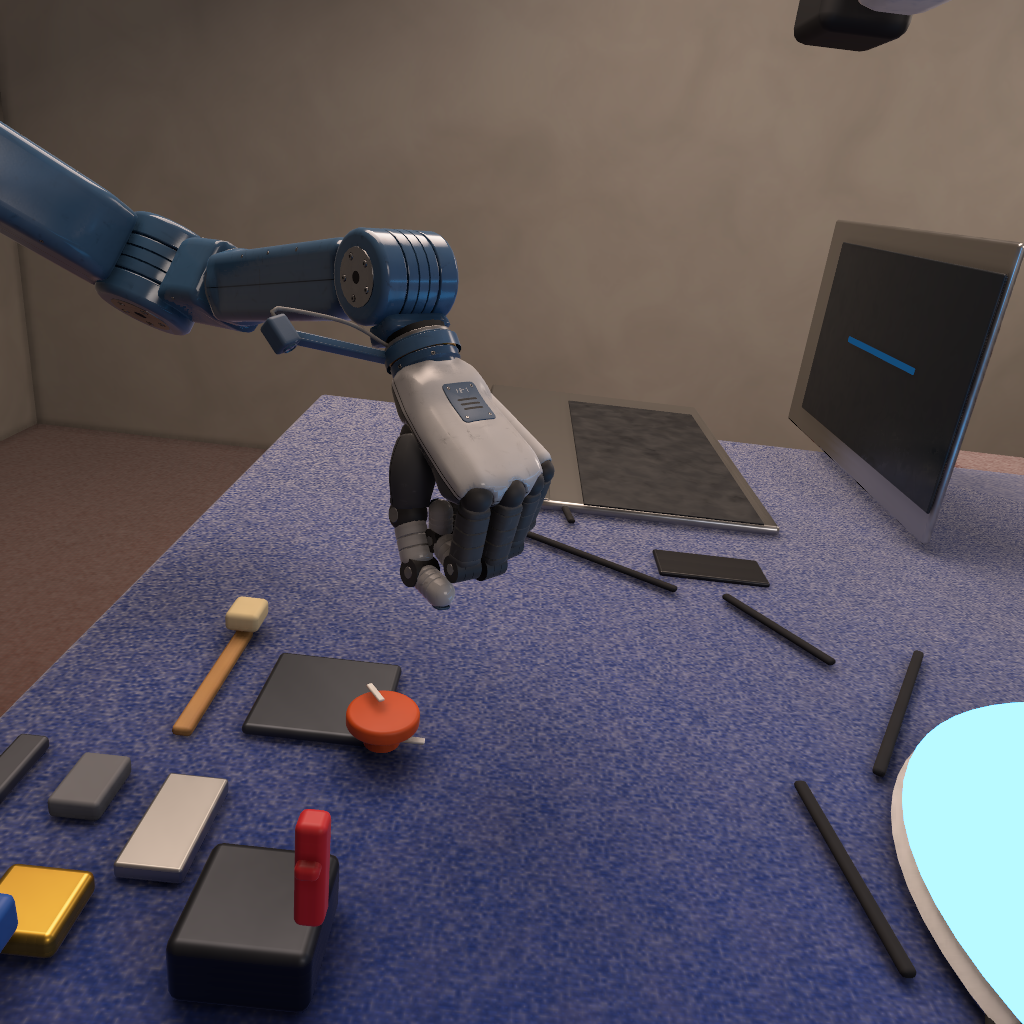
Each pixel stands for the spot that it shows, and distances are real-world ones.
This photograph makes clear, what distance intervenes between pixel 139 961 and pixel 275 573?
0.56 meters

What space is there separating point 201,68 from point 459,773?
3.24 metres

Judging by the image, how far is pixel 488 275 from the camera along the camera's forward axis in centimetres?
335.9

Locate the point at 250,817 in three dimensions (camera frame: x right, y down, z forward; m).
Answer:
(-0.211, 0.247, 0.663)

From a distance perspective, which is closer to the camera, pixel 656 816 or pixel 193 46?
pixel 656 816

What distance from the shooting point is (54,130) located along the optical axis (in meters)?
3.20

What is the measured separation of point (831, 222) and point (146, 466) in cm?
291.0

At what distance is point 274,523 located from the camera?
1189 millimetres

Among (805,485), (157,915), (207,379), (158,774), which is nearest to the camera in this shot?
(157,915)

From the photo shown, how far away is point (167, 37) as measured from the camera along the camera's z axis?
3067 millimetres

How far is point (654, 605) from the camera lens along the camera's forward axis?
3.555ft

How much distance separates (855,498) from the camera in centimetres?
159.3

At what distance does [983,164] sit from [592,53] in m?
1.56

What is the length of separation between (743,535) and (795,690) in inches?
17.88

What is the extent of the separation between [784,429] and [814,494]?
6.873 feet

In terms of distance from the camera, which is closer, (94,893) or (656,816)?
(94,893)

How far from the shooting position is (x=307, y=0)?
3010 mm

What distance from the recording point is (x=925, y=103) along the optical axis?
121.35 inches

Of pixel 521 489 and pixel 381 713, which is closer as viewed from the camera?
pixel 521 489

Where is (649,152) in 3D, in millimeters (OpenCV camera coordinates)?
(532, -1390, 3170)

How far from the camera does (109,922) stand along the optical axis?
1.840ft

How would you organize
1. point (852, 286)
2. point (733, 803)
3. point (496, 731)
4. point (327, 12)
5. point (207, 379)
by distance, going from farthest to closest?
point (207, 379) > point (327, 12) > point (852, 286) > point (496, 731) > point (733, 803)

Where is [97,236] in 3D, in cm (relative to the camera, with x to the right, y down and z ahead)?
(-45.1, -30.0, 89.2)
